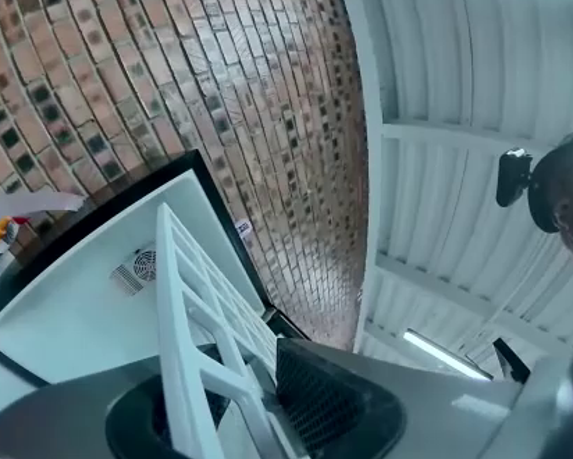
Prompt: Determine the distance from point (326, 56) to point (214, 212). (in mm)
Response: It's about 1006mm.

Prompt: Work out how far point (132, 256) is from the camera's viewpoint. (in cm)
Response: Somewhere near 40.9cm.

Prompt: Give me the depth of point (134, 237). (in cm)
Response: Close to 40.4cm.

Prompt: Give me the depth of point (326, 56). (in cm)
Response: About 85.8cm from the camera.

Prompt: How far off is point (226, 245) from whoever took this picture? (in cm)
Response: I'd say 37.0cm.

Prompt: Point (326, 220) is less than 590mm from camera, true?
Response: No.

